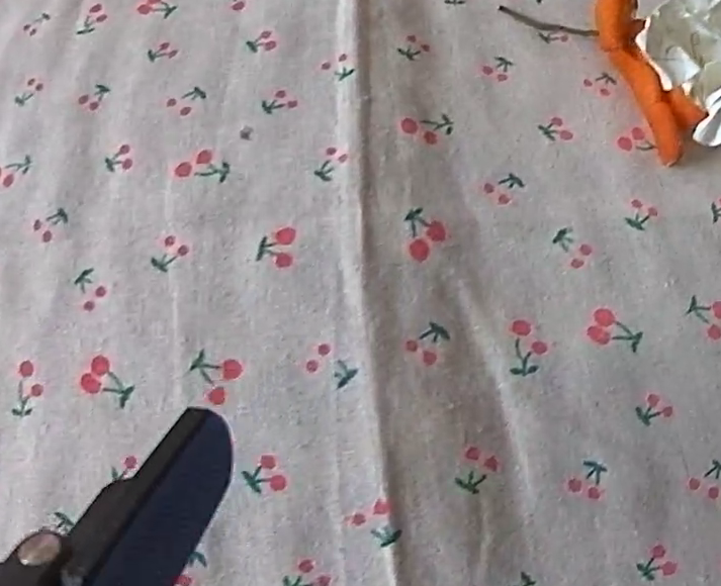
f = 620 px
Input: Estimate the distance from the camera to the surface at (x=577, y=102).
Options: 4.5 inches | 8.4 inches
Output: 8.4 inches
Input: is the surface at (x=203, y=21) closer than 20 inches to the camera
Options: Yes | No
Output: Yes
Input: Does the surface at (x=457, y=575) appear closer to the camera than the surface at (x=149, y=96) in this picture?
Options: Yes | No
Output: Yes
